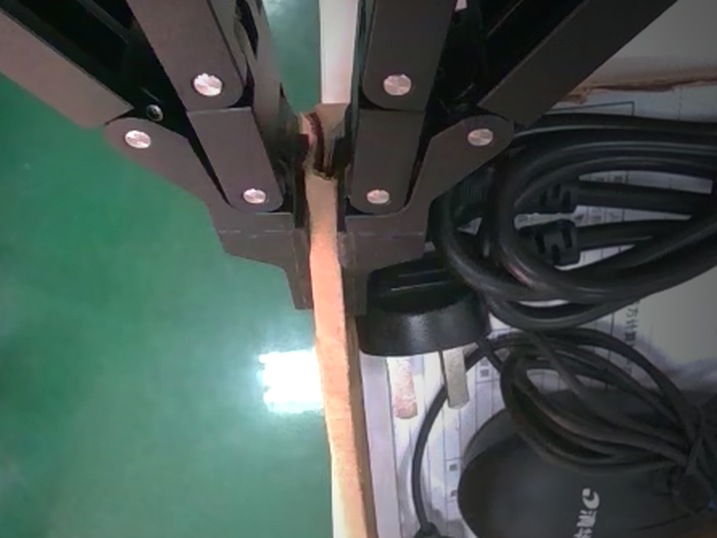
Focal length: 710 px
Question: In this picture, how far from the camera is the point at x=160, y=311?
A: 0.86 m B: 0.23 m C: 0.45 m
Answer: A

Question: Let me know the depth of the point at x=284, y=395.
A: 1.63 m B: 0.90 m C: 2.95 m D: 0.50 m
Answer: B

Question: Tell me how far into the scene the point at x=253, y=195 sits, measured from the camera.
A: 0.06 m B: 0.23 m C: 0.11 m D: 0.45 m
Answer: C

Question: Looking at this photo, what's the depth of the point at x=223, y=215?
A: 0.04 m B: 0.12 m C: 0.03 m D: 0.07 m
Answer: B

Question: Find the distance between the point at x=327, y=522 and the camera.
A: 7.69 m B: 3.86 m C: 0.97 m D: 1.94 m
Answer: C

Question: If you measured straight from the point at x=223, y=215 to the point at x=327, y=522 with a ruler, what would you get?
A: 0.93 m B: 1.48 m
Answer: A

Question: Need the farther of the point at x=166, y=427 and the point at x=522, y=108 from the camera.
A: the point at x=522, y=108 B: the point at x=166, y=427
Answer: B

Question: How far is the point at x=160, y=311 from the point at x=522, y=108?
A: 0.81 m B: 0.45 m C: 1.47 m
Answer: A

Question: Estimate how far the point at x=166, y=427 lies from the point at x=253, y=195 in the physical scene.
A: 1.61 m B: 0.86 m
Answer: B

